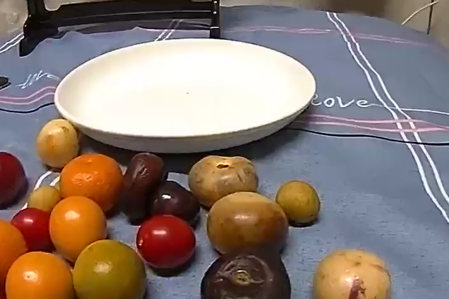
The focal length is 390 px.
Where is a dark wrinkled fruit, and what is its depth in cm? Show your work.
Position in the image: (147, 170)
Edge pixels: (126, 214), (154, 154)
Span in pixels = √((154 - 126)² + (214 - 154)²) = 66 px
True span ≈ 4.1 cm
Depth = focal length · true span / span in pixels = 390 · 4.1 / 66 = 24.2 cm
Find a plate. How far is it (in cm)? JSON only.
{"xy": [189, 93], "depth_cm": 39.4}
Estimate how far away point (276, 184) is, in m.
0.281
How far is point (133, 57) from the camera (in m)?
0.431
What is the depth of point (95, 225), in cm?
20.5
